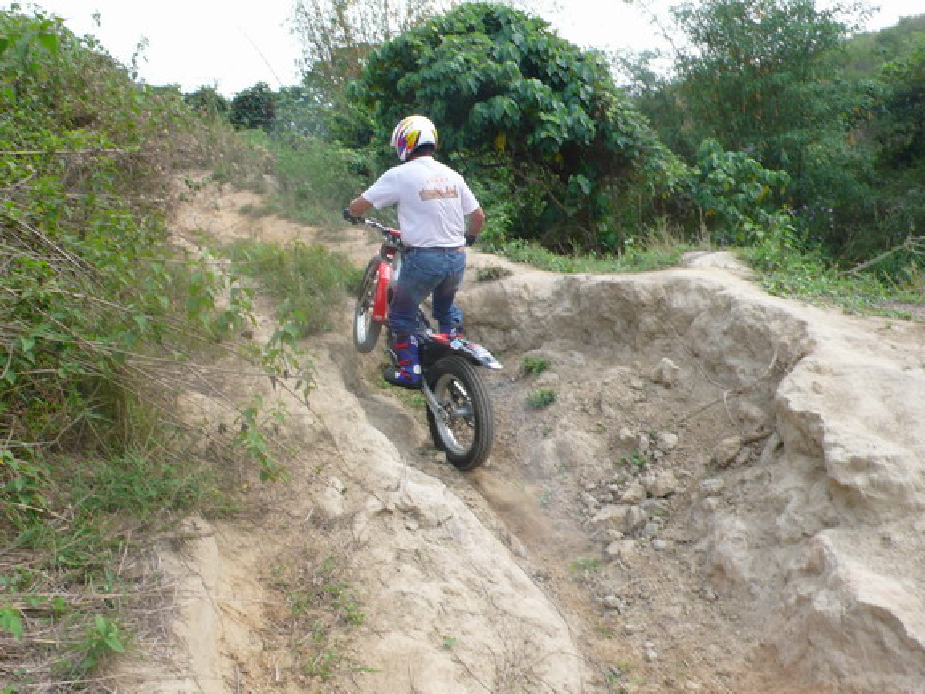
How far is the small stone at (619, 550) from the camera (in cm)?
484.0
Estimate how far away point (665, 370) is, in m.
5.863
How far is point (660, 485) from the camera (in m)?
5.156
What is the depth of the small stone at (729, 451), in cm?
502.0
